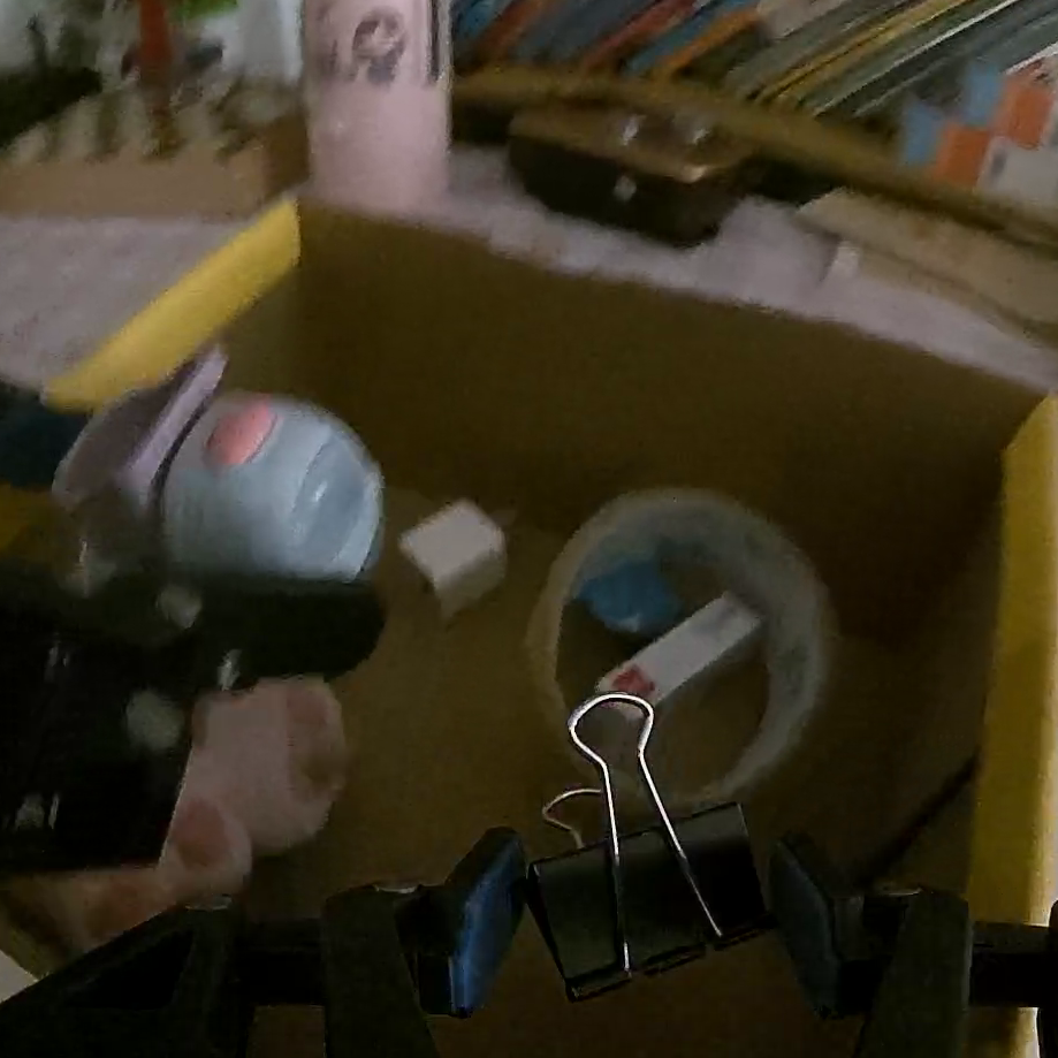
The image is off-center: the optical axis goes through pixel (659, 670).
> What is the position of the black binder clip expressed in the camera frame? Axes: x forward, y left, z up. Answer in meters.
(0.135, -0.001, -0.041)
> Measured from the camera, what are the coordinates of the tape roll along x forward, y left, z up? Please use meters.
(0.244, -0.045, -0.001)
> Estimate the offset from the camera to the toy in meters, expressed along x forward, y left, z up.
(0.131, 0.062, 0.024)
